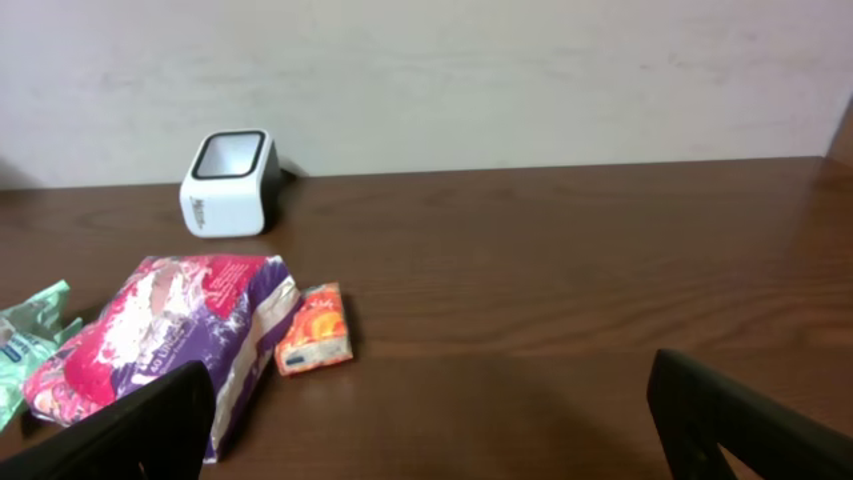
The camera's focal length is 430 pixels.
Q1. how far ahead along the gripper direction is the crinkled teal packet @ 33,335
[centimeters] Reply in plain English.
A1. Along where the gripper points, the separation between its tips and the crinkled teal packet @ 33,335 is 15.9 centimeters.

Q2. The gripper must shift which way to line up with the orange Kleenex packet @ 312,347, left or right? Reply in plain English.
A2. In the photo, the orange Kleenex packet @ 312,347 is found to the left of the gripper.

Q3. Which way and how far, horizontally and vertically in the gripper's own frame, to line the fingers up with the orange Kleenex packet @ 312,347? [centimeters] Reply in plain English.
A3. Aligning the claw with the orange Kleenex packet @ 312,347 in gripper coordinates takes 7.6 centimeters left and 11.9 centimeters down.

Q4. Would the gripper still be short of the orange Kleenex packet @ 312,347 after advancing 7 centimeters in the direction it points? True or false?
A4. True.

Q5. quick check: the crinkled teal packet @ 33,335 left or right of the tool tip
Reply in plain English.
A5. In the photo, the crinkled teal packet @ 33,335 is found to the left of the gripper.

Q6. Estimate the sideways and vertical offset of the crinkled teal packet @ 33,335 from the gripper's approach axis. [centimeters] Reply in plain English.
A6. The alignment correction needed for the crinkled teal packet @ 33,335 in the gripper's frame is 26.0 centimeters left and 10.6 centimeters down.

